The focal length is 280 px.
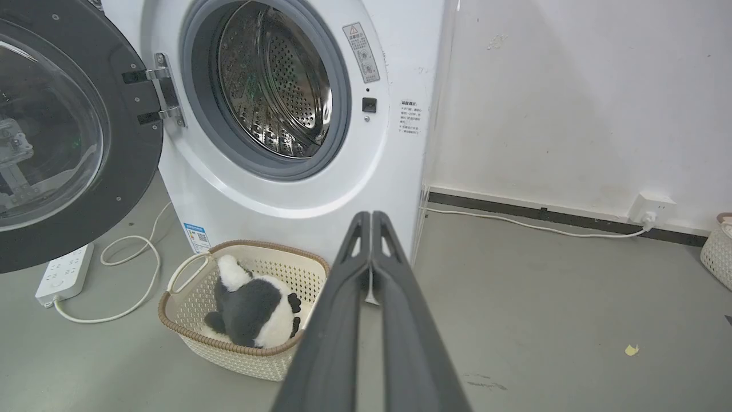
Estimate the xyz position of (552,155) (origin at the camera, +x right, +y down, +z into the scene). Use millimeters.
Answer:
(585, -144, 863)

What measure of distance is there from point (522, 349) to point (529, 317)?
0.316ft

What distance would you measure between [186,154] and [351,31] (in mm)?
445

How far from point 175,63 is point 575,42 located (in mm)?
933

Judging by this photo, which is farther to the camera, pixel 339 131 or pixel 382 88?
pixel 339 131

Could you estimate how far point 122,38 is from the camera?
451 millimetres

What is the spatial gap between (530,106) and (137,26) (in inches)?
37.44

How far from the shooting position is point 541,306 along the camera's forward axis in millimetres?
685

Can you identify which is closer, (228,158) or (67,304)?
(228,158)

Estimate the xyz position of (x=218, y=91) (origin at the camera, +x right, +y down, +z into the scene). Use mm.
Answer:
(-307, -232, 583)

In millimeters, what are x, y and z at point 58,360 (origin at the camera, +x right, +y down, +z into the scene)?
(-654, 340, 553)

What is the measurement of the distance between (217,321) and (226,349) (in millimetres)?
194

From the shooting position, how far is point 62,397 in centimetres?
49.5

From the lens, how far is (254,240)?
66.6 cm

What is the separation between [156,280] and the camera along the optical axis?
0.74 metres

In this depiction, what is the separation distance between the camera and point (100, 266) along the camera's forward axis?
31.01 inches

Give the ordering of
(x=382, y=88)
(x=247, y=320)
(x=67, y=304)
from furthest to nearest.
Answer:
1. (x=67, y=304)
2. (x=247, y=320)
3. (x=382, y=88)

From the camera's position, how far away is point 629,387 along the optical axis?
518mm

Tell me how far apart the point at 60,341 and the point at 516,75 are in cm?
132.0

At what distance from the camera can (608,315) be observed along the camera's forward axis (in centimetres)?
65.9

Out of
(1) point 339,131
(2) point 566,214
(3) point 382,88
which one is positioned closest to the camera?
(3) point 382,88

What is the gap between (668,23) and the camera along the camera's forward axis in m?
0.62

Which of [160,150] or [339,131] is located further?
[160,150]
